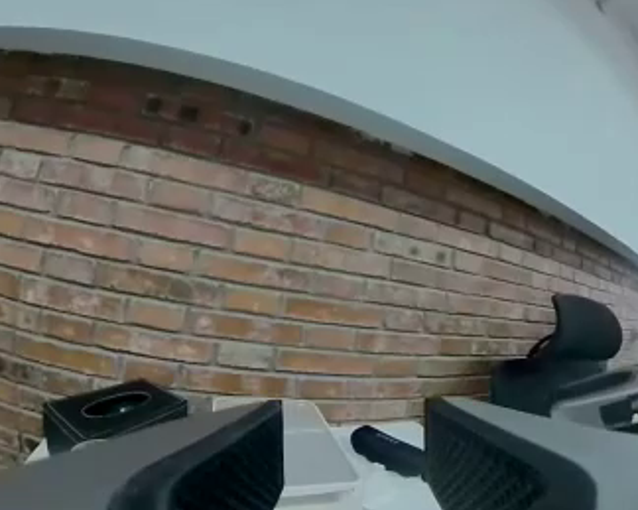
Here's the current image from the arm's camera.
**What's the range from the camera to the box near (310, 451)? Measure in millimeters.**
403

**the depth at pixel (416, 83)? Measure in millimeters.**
535

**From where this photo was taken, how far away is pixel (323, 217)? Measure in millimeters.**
630

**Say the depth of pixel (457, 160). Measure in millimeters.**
623

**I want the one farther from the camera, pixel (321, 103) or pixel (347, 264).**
pixel (347, 264)

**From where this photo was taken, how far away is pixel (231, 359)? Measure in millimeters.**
574

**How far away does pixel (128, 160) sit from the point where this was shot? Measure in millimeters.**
519

